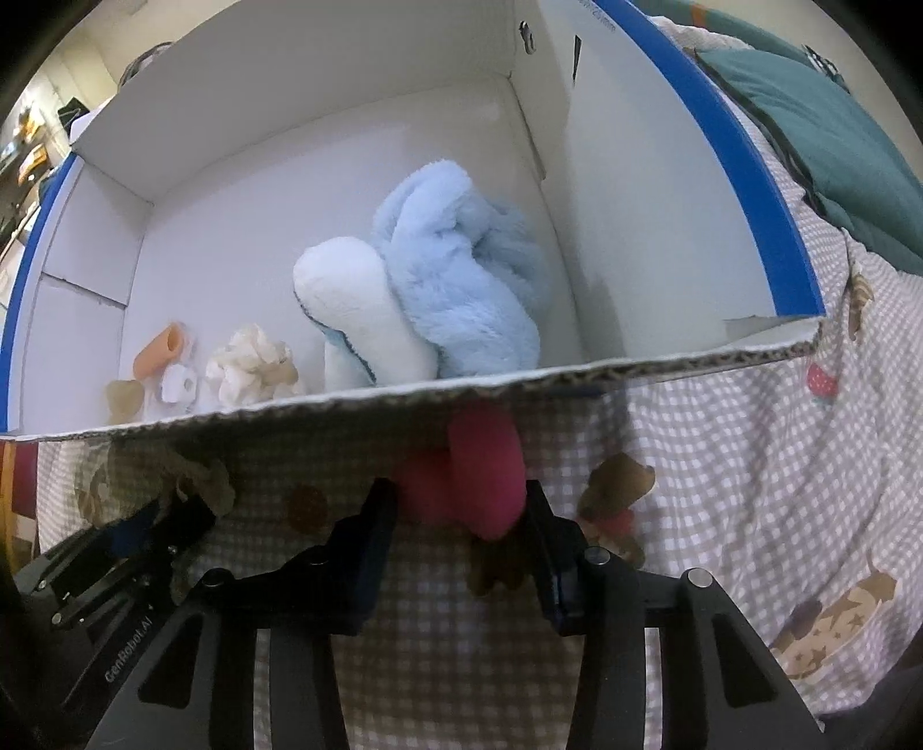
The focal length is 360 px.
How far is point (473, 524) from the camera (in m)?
0.11
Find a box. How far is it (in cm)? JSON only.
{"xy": [264, 139], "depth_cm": 18.4}
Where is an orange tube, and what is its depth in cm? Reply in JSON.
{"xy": [165, 347], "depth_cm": 15.7}
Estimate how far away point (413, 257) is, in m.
0.09
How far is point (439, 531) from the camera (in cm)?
12.7
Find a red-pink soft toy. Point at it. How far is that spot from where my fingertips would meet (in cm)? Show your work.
Where the fingertips would meet: pixel (461, 498), depth ≈ 12.9 cm
Red-pink soft toy: pixel (472, 485), depth ≈ 10.1 cm
Forward = object depth - fingertip depth = 10.1 - 12.9 = -2.8 cm
Right of the fingertips ≈ 0.3 cm
Down from the fingertips ≈ -1.2 cm
Straight-line distance = √(forward² + right² + down²) = √((-2.8)² + 0.3² + (-1.2)²) = 3.1 cm
